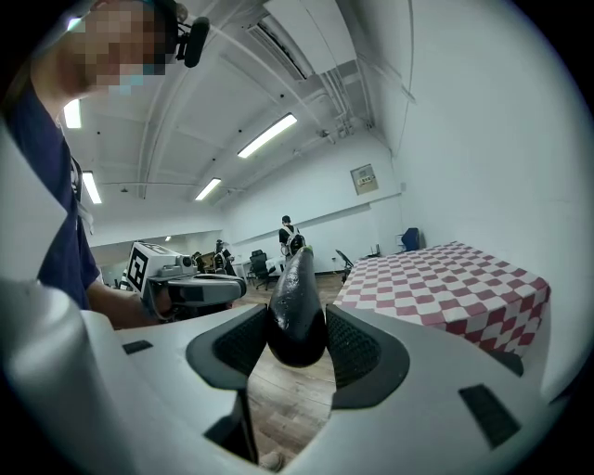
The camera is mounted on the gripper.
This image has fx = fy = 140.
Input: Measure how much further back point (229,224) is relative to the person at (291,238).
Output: 2.11 m.
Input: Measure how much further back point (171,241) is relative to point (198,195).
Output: 1.70 m.
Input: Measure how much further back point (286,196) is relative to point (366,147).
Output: 1.02 m.
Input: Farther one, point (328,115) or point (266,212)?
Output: Point (266,212).
